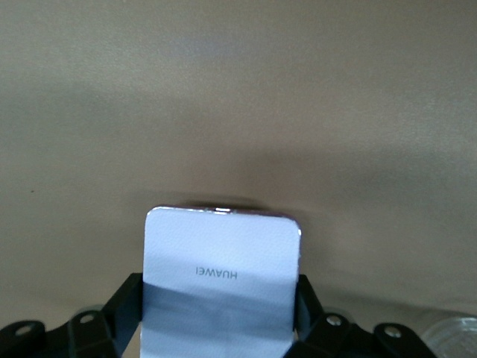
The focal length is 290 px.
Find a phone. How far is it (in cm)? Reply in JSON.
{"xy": [220, 272], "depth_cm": 13.3}
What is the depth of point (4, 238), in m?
0.180
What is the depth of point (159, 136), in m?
0.159
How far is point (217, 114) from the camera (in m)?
0.154
